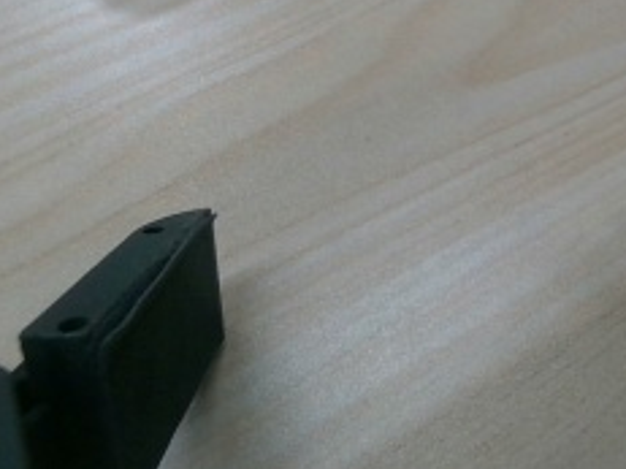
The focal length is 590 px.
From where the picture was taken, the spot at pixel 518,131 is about 12.3cm away.
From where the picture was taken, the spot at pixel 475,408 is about 10.0cm away.
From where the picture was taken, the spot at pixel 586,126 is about 12.2cm away.
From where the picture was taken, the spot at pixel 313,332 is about 11.0cm away.
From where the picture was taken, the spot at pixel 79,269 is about 12.1cm away.
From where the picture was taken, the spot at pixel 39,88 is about 14.2cm away.
